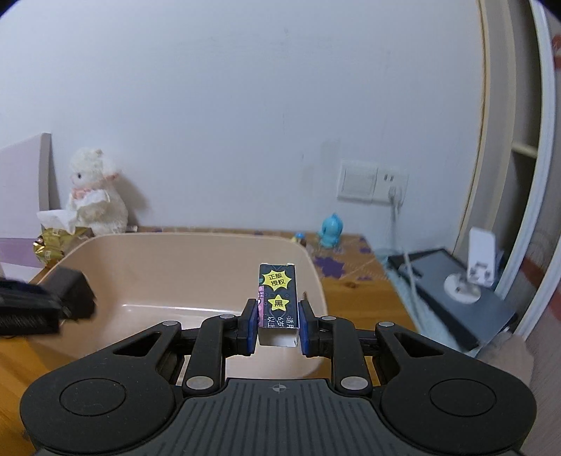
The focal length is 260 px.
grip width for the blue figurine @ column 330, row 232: 4.4 cm
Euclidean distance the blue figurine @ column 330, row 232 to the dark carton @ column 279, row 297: 42.5 cm
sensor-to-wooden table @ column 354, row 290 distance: 42.2 cm
